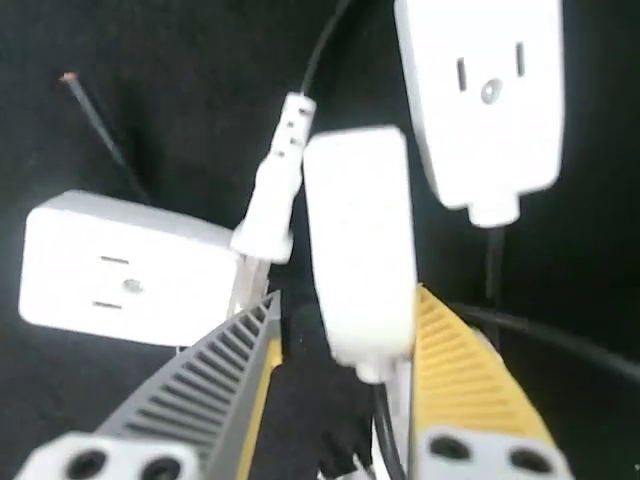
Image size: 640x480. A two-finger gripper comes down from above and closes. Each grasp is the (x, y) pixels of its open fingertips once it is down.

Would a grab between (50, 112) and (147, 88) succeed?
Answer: Yes

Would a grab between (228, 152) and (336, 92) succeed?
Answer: No

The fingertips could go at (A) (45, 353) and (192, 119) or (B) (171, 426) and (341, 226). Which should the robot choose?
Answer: A

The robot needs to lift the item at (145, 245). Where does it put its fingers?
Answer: [[162, 367], [213, 148]]

